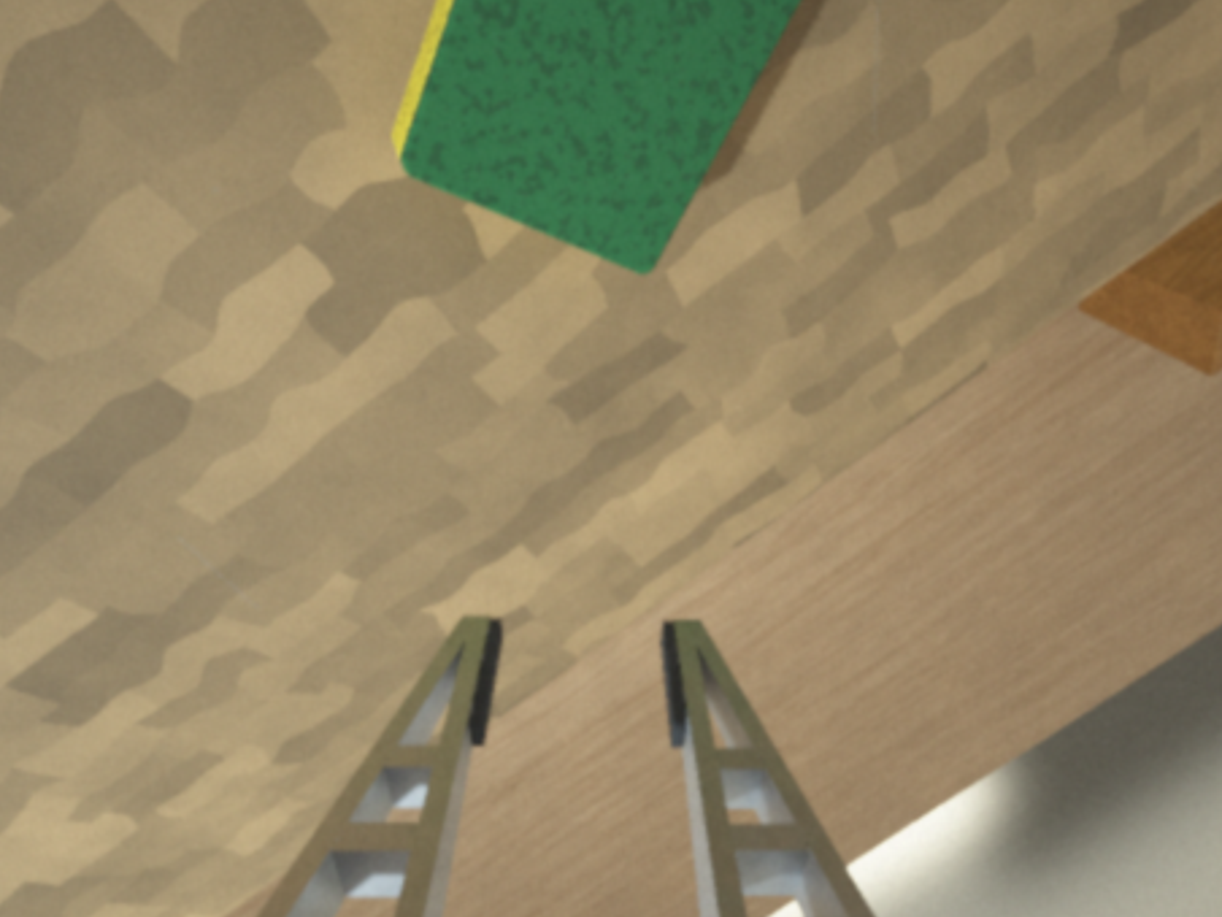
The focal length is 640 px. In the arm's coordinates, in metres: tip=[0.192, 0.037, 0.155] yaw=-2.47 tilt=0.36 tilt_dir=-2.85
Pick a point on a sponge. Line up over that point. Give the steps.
Sponge: at (601, 60)
Going straight down, the gripper lands at: (462, 307)
Error right in the picture ~ 0.034 m
Error up in the picture ~ 0.073 m
Picture right, in the arm's axes = (cos(yaw), sin(yaw)) = (cos(-2.47), sin(-2.47)) = (-0.783, -0.622)
Picture up, in the arm's axes = (-sin(yaw), cos(yaw)) = (0.622, -0.783)
Move = error right * picture right + error up * picture up = 0.034 * (-0.783, -0.622) + 0.073 * (0.622, -0.783) = (0.019, -0.078) m
Target = tip + move = (0.192, 0.037) + (0.019, -0.078) = (0.211, -0.041) m
Length of the move = sqrt(0.019**2 + (-0.078)**2) = 0.080 m
Lined up to begin with (within 0.02 m)? 0.080 >= 0.02, so no
